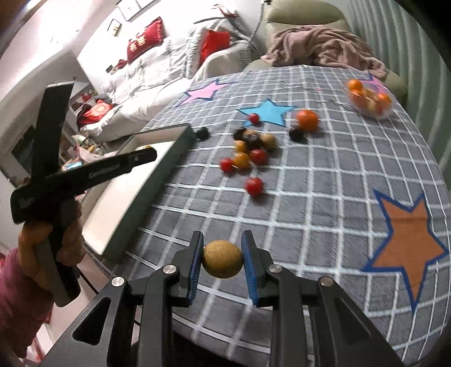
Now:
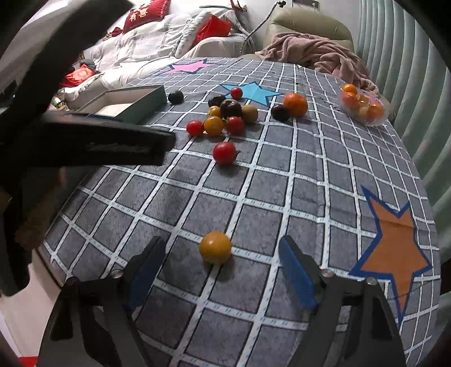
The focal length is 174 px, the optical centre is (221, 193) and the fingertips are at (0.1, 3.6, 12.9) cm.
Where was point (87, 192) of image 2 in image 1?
[148, 232]
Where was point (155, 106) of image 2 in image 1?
[187, 144]
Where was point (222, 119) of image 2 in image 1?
[248, 154]
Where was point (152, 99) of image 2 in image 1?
[183, 139]
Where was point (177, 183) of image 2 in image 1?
[221, 216]
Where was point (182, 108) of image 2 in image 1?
[210, 143]
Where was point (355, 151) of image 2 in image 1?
[367, 154]
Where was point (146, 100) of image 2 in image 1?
[179, 142]
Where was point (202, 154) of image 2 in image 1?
[236, 189]
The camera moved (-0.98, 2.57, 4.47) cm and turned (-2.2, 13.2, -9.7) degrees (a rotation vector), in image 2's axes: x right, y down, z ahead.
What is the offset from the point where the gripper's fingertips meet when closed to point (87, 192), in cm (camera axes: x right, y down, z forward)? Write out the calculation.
Same point in image 1: (148, 232)
Lens distortion: too large to triangulate
Depth ≈ 15.8 cm
Right of the camera ≈ -15.5 cm
Down from the camera ≈ 0.0 cm
From the fingertips = (right, down, depth) - fingertips = (-15.5, 0.0, 15.8) - (0.1, 3.6, 12.9) = (-15.6, -3.6, 2.9) cm
Between the fingers? no
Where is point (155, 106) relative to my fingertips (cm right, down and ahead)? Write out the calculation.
Same point in image 1: (187, 144)
Lens distortion: too large to triangulate
Depth ≈ 25.4 cm
Right of the camera ≈ -11.2 cm
Down from the camera ≈ -14.7 cm
From the fingertips = (right, down, depth) - fingertips = (-11.2, -14.7, 25.4) - (0.1, 3.6, 12.9) = (-11.3, -18.3, 12.5) cm
Between the fingers? no
